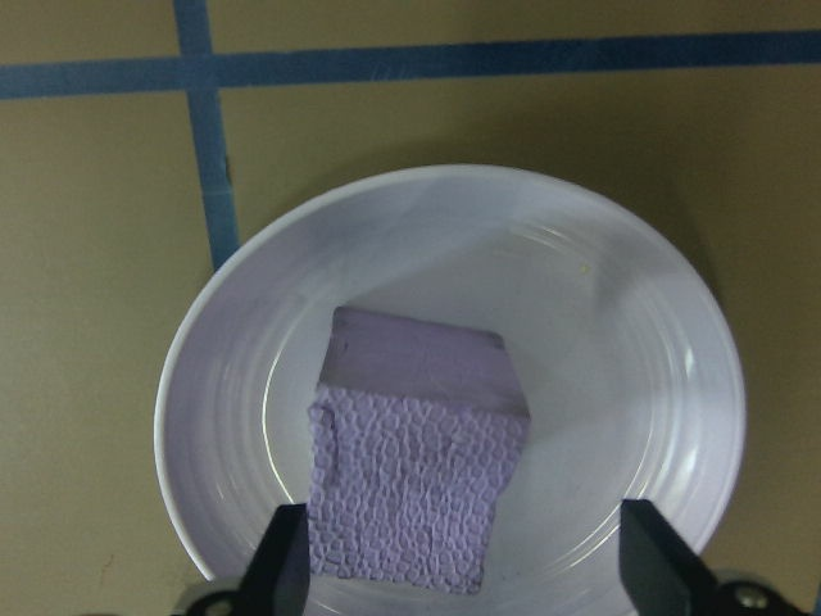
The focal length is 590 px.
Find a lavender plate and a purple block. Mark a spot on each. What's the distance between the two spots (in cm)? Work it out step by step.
Lavender plate: pixel (642, 335), depth ≈ 20.6 cm
Purple block: pixel (417, 461), depth ≈ 15.4 cm
Difference in the image plane ≈ 8.4 cm
Depth difference = 20.6 - 15.4 = 5.2 cm
Straight-line distance = sqrt(difference in the image plane^2 + depth difference^2) = sqrt(8.4^2 + 5.2^2) = 9.9 cm
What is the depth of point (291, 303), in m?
0.20
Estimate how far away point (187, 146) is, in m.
0.19
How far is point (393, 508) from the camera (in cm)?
15.8
